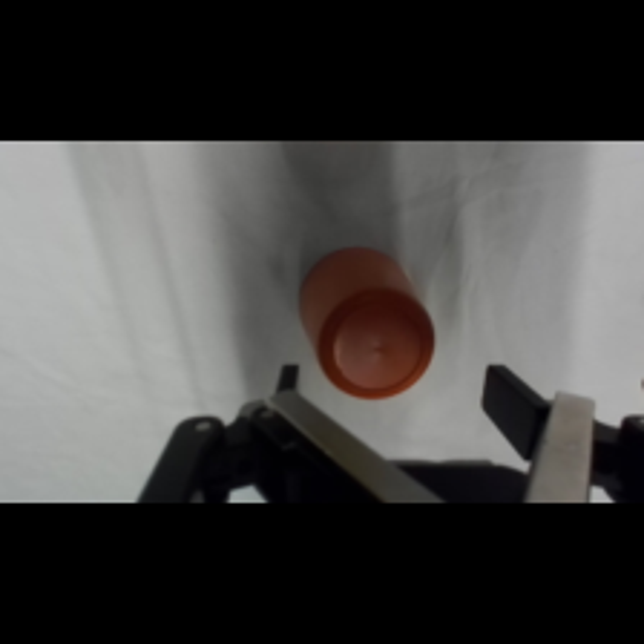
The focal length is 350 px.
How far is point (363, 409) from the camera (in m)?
0.263
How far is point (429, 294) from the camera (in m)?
0.238
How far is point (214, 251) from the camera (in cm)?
22.3
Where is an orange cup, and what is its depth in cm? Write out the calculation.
Position in the image: (366, 323)
Endpoints: (318, 347), (416, 298)
Size in the image = √((416 - 318)² + (347 - 298)²) = 110 px
Physical size ≈ 4.9 cm
Distance from the camera = focal length × physical size / size in the image = 350 × 4.9 / 110 = 15.6 cm
